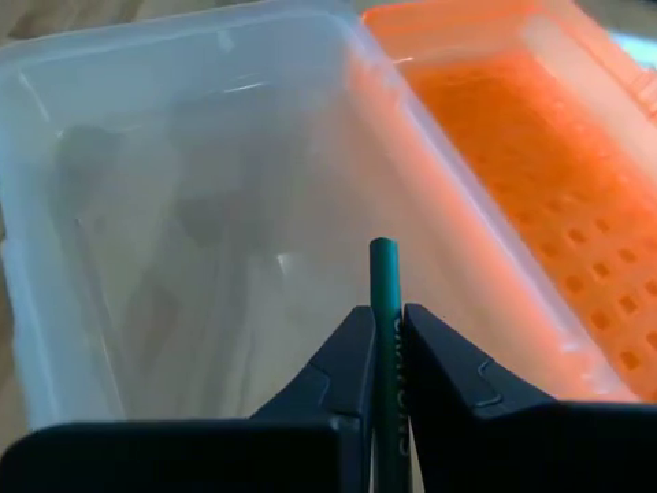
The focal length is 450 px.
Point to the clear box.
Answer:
(170, 218)

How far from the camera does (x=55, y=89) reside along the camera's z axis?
171 millimetres

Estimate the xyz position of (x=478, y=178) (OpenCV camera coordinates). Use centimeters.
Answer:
(6.7, -3.0, 19.6)

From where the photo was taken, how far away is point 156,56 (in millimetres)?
174

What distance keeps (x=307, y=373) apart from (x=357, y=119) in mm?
151

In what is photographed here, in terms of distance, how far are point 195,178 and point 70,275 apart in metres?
0.06

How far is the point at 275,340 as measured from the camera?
0.15 m

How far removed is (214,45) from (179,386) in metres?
0.13

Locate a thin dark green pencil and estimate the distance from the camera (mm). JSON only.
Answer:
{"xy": [383, 296], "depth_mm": 99}

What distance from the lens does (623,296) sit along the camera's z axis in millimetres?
177

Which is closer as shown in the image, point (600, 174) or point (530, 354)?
point (530, 354)

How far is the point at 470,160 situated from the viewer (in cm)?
20.1

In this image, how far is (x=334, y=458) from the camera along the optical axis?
3.5 cm

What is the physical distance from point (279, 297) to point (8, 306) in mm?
84

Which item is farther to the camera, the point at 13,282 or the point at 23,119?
the point at 23,119

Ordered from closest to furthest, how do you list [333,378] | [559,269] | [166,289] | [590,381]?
[333,378], [590,381], [166,289], [559,269]

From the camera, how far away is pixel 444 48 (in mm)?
230

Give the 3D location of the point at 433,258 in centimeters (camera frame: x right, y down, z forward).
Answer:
(4.1, 0.5, 17.3)

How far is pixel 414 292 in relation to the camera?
0.17m
